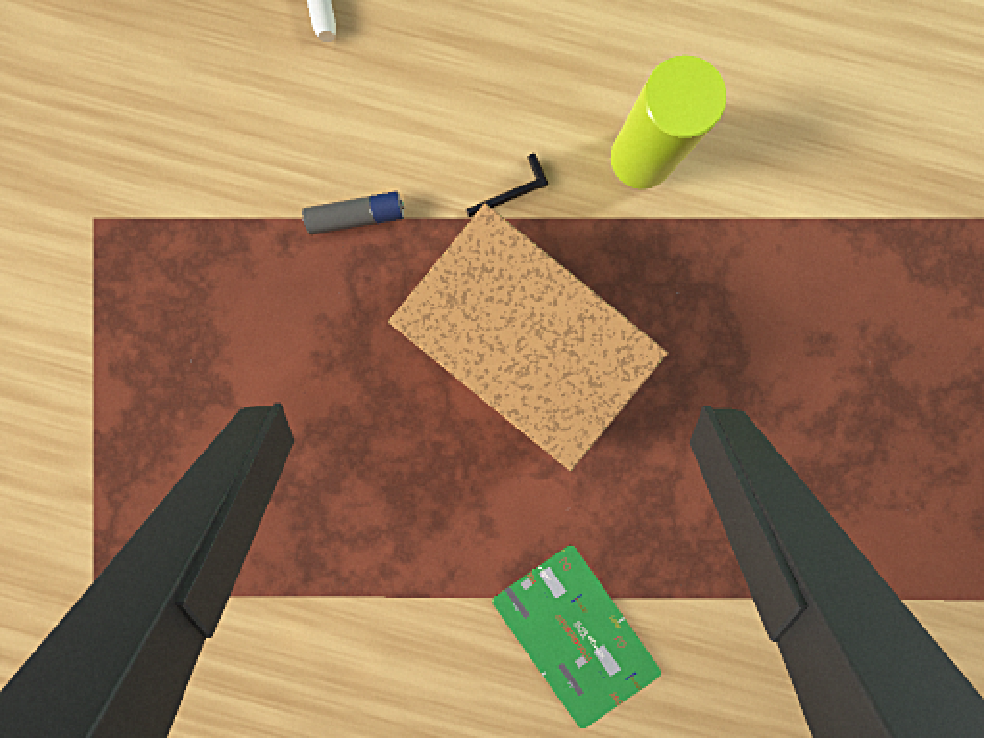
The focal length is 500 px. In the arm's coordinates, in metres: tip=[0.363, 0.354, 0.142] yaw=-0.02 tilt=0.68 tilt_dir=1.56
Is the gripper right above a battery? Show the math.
Battery: at (352, 212)
Where the gripper would land if it went straight down: (493, 393)
Gap right in the image ≈ -0.074 m
Gap up in the image ≈ 0.090 m
Image right, in the arm's axes = (cos(yaw), sin(yaw)) = (cos(-0.02), sin(-0.02)) = (1.000, -0.020)
Image up, in the arm's axes = (-sin(yaw), cos(yaw)) = (0.020, 1.000)
Move = gap right × image right + gap up × image up = -0.074 × (1.000, -0.020) + 0.090 × (0.020, 1.000) = (-0.072, 0.091) m
Target = tip + move = (0.363, 0.354) + (-0.072, 0.091) = (0.291, 0.445) m
Length of the move = √((-0.072)² + 0.091²) = 0.116 m
Lined up (within 0.02 m)? 0.116 ≥ 0.02, so no
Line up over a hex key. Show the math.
Hex key: at (517, 191)
Where the gripper would land if it went straight down: (493, 393)
Gap right in the image ≈ 0.012 m
Gap up in the image ≈ 0.104 m
Image right, in the arm's axes = (cos(yaw), sin(yaw)) = (cos(-0.02), sin(-0.02)) = (1.000, -0.020)
Image up, in the arm's axes = (-sin(yaw), cos(yaw)) = (0.020, 1.000)
Move = gap right × image right + gap up × image up = 0.012 × (1.000, -0.020) + 0.104 × (0.020, 1.000) = (0.014, 0.104) m
Target = tip + move = (0.363, 0.354) + (0.014, 0.104) = (0.377, 0.458) m
Length of the move = √(0.014² + 0.104²) = 0.105 m
Lined up to begin with (within 0.02 m)? 0.105 ≥ 0.02, so no
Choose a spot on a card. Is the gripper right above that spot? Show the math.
Card: at (577, 637)
Where the gripper would land if it went straight down: (493, 393)
Gap right in the image ≈ 0.046 m
Gap up in the image ≈ -0.134 m
Image right, in the arm's axes = (cos(yaw), sin(yaw)) = (cos(-0.02), sin(-0.02)) = (1.000, -0.020)
Image up, in the arm's axes = (-sin(yaw), cos(yaw)) = (0.020, 1.000)
Move = gap right × image right + gap up × image up = 0.046 × (1.000, -0.020) + (-0.134) × (0.020, 1.000) = (0.043, -0.135) m
Target = tip + move = (0.363, 0.354) + (0.043, -0.135) = (0.406, 0.219) m
Length of the move = √(0.043² + (-0.135)²) = 0.142 m
Lined up (within 0.02 m)? 0.142 ≥ 0.02, so no
